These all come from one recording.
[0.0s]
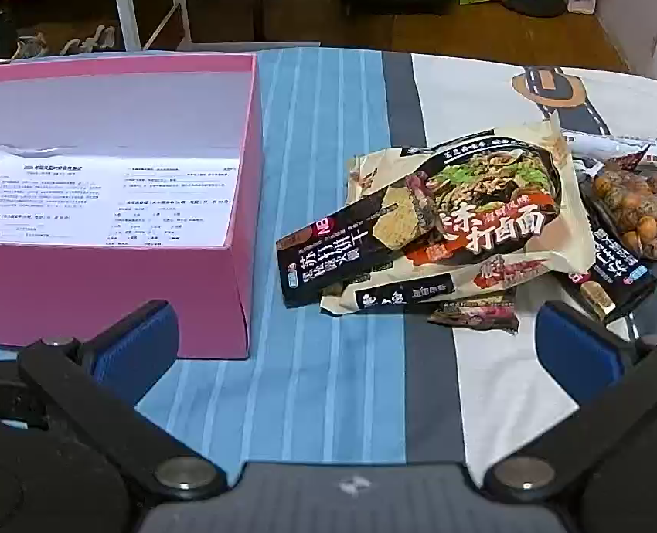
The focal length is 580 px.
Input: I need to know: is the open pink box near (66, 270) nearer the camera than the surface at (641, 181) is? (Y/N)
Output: Y
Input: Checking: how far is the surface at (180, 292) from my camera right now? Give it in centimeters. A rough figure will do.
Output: 29
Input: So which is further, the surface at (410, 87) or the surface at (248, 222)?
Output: surface at (410, 87)
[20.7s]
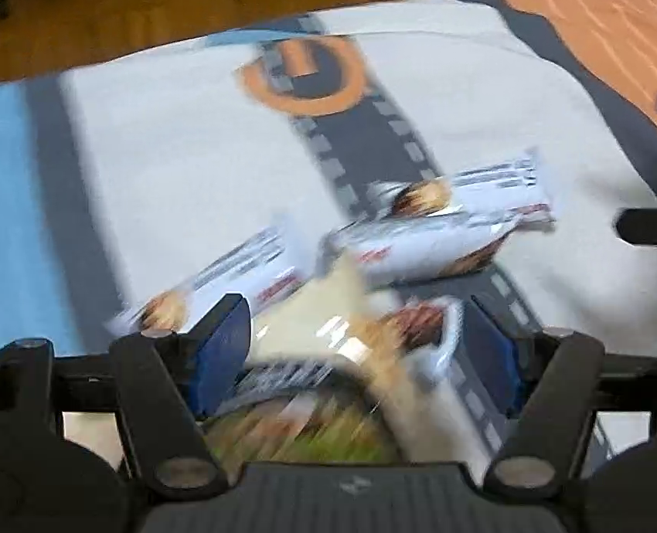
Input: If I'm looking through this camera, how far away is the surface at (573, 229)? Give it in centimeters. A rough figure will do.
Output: 29
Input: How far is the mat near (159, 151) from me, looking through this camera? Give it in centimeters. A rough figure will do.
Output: 30
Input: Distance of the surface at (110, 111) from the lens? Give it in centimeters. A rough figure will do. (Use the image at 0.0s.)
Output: 42
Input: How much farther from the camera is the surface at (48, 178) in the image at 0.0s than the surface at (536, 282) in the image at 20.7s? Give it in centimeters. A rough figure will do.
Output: 15
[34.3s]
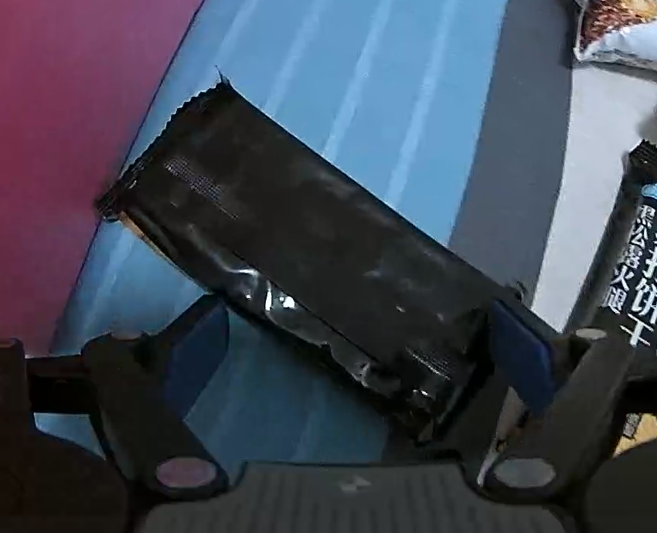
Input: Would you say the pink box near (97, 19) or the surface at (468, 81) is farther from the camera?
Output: surface at (468, 81)
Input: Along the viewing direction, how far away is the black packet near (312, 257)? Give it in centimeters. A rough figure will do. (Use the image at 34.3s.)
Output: 16
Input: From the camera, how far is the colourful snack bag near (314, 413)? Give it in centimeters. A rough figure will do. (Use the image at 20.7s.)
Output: 18
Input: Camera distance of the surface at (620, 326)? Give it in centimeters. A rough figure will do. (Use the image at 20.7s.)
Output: 27
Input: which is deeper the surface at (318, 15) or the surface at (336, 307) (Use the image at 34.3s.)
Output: surface at (318, 15)
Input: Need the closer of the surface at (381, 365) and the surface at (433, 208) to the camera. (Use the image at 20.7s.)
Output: surface at (381, 365)
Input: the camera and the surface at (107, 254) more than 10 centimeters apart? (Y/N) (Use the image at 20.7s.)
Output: Y
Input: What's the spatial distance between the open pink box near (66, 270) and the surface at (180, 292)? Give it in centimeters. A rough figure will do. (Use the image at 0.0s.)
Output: 6
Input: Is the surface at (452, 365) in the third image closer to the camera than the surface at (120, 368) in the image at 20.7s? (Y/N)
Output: N
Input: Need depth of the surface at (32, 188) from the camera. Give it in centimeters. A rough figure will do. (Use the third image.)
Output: 11
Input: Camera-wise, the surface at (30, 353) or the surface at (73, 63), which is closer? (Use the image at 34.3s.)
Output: surface at (73, 63)
